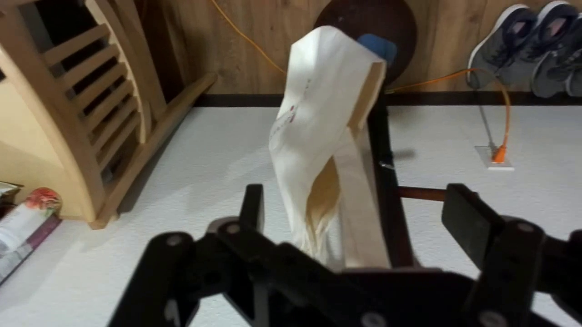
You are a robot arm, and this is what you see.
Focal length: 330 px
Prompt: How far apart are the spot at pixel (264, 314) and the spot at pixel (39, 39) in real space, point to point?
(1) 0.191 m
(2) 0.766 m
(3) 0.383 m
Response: 2

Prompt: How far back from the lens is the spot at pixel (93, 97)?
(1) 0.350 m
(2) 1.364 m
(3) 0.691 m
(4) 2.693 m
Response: 3

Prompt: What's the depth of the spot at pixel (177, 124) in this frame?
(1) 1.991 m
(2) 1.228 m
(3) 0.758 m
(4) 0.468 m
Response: 2

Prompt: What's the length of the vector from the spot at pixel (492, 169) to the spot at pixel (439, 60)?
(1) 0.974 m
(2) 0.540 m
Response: 2

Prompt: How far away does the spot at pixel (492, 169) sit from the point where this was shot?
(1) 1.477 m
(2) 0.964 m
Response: 2

